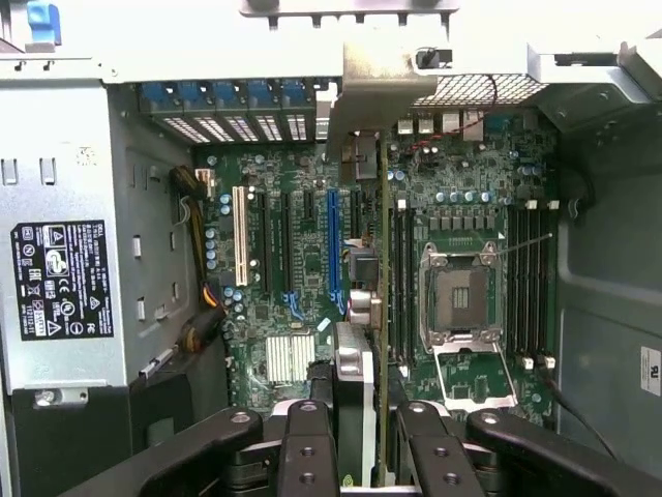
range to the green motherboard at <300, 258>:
368 mm
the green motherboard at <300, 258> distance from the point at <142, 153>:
160 mm
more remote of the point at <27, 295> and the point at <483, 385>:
The point at <483, 385>
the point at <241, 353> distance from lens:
372 mm
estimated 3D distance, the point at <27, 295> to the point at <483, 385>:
364 mm
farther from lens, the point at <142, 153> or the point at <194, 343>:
The point at <194, 343>
